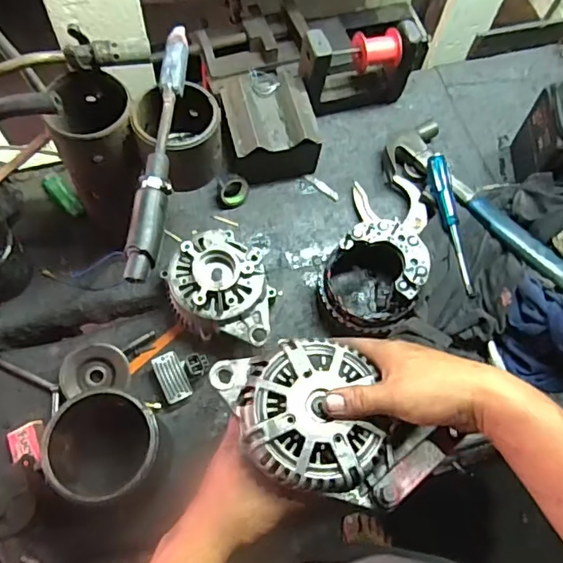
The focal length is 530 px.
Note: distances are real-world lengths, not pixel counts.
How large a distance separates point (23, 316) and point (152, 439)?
28.0 centimetres

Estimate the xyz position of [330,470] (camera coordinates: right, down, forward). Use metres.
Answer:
(0.040, 0.156, 0.441)

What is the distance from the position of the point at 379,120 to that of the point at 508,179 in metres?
0.217

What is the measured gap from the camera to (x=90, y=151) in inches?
21.66

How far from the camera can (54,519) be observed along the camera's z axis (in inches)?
23.00

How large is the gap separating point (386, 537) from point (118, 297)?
103.3cm

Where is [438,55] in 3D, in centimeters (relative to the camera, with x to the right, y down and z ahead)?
(31.1, -44.9, 106.0)

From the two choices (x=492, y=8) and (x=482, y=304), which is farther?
(x=492, y=8)

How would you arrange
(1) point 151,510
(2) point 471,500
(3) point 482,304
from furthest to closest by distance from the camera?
(2) point 471,500 → (3) point 482,304 → (1) point 151,510

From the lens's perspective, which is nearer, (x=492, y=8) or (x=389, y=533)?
(x=492, y=8)

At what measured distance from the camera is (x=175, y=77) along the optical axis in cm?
53.5

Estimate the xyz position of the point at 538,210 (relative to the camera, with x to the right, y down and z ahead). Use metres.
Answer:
(0.338, -0.094, 0.701)

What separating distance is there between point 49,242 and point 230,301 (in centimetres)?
31.4

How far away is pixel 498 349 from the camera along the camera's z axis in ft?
2.272

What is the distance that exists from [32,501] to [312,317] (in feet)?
1.266

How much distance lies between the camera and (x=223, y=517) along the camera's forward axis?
44.9 centimetres

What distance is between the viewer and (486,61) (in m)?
0.912

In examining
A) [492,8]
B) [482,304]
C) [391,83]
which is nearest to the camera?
[482,304]

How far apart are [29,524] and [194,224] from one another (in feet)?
1.343

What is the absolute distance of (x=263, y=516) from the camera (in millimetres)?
460

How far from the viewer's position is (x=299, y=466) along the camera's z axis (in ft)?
1.447

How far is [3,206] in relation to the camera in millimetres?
687

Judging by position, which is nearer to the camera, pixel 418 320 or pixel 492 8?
pixel 418 320
